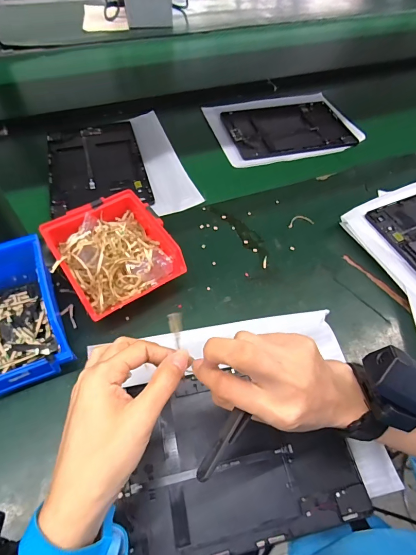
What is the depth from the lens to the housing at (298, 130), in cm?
64.9
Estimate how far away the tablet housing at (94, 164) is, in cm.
55.9
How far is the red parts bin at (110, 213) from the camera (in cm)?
39.9
